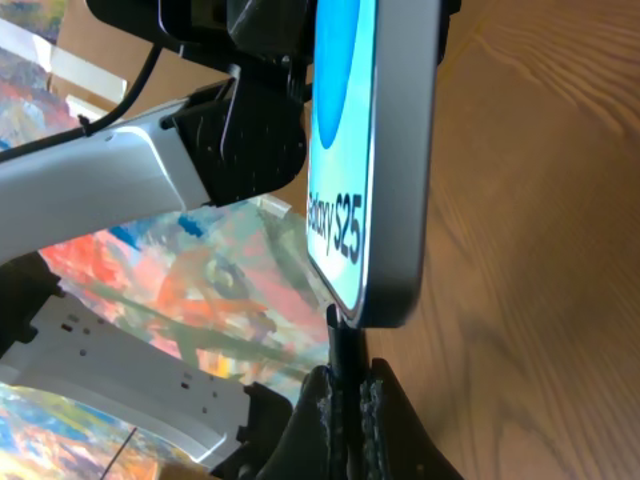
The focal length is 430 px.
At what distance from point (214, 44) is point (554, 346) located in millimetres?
315

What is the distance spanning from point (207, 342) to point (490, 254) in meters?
0.90

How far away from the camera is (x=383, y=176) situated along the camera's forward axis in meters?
0.05

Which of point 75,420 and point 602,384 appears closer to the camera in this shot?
point 602,384

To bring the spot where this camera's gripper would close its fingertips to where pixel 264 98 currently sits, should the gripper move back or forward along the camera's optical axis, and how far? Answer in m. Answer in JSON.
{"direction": "forward", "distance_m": 0.124}

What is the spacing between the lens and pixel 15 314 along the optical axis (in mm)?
316

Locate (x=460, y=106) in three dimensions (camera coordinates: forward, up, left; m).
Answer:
(0.651, 0.205, -0.216)

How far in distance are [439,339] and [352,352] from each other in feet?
1.30

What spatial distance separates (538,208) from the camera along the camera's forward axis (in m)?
0.41

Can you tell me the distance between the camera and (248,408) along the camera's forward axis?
403 millimetres

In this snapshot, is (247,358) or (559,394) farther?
(247,358)

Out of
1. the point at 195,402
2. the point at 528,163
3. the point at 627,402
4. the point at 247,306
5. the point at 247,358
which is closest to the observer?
the point at 627,402

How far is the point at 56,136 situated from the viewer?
0.25 metres

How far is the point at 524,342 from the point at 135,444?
4.841ft

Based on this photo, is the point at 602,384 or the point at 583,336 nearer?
the point at 602,384

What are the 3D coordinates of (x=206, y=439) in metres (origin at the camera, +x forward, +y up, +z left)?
(0.369, -0.169, 0.096)

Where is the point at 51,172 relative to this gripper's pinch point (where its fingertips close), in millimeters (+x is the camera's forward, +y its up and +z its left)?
(150, 72, 153)

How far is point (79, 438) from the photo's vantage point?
4.740 ft

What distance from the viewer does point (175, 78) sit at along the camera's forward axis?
76.1 cm

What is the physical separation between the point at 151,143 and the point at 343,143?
0.20 metres

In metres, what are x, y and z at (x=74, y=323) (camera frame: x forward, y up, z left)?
(0.345, -0.065, 0.192)

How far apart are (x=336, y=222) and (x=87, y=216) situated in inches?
9.42

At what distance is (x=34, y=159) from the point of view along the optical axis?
0.806 feet

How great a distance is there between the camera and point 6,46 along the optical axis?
0.75 metres

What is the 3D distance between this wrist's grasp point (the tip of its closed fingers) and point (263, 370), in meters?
1.18

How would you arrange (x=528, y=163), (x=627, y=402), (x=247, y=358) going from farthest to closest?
(x=247, y=358) > (x=528, y=163) > (x=627, y=402)

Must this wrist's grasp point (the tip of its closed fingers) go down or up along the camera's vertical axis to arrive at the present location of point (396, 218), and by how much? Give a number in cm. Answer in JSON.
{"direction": "up", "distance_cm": 3.7}
